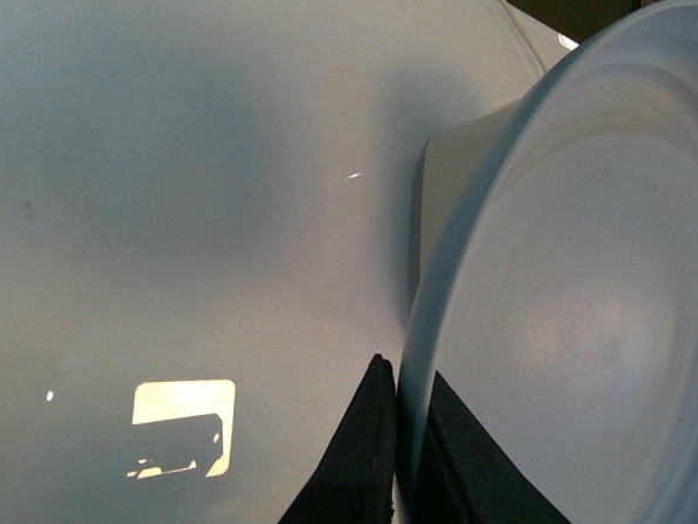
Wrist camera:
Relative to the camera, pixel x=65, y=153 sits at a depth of 341 millimeters.
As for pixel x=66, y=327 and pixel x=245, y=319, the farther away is pixel x=245, y=319.
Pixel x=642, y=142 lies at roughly 150 millimeters from the camera.
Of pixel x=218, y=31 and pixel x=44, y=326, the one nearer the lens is pixel x=44, y=326.
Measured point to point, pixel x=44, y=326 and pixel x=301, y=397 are 210 millimeters apart.
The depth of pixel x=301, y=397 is 425 millimeters.
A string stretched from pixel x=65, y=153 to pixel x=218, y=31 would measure 168 millimeters.
